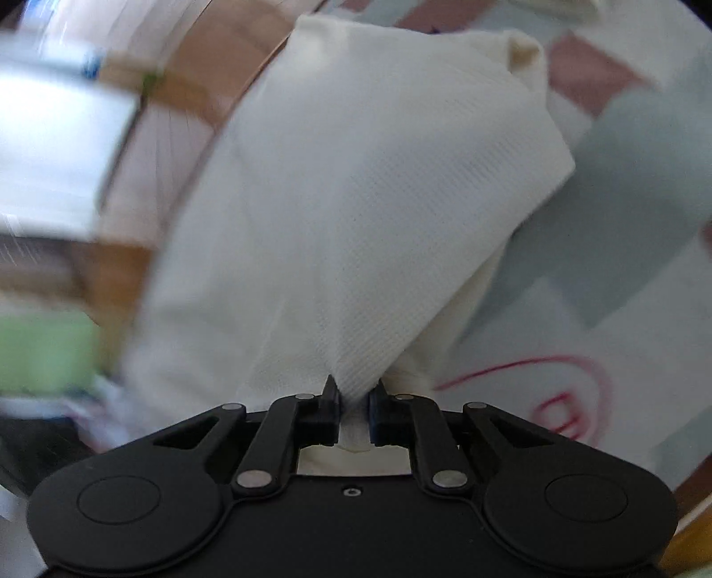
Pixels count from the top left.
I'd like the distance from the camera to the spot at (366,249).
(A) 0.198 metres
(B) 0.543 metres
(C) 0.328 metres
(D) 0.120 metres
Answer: (D)
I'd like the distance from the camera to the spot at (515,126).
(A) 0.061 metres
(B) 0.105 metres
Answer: (B)
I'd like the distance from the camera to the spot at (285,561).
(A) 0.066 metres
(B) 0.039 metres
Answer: (B)
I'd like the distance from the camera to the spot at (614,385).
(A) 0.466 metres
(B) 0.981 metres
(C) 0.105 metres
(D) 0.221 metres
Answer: (C)
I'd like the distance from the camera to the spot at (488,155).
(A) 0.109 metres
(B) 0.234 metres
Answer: (A)
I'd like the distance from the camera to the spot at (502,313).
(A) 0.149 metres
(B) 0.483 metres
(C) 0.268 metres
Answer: (A)
